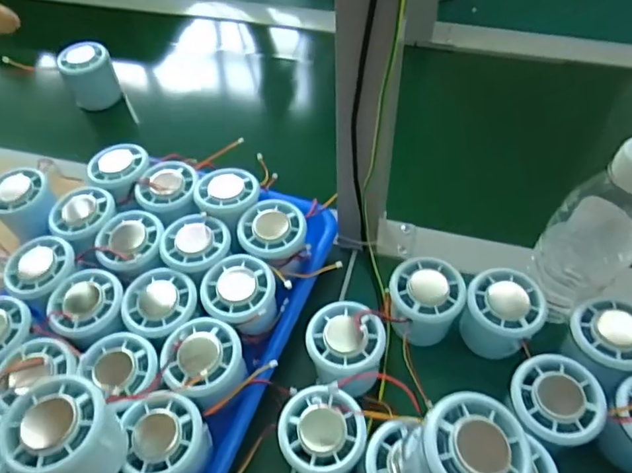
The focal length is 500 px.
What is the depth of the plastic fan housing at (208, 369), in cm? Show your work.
Endpoints: (170, 389), (232, 327)
True span ≈ 6.5 cm
Apparent span = √((232 − 170)² + (389 − 327)²) = 88 px
Depth = focal length × true span / apparent span = 500 × 6.5 / 88 = 36.9 cm
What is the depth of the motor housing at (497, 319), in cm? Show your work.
Endpoints: (501, 267), (501, 359)
True span ≈ 7.2 cm
Apparent span = 359 − 267 = 92 px
Depth = focal length × true span / apparent span = 500 × 7.2 / 92 = 39.1 cm
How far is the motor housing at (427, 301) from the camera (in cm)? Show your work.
Endpoints: (427, 257), (427, 346)
True span ≈ 7.3 cm
Apparent span = 346 − 257 = 89 px
Depth = focal length × true span / apparent span = 500 × 7.3 / 89 = 41.0 cm
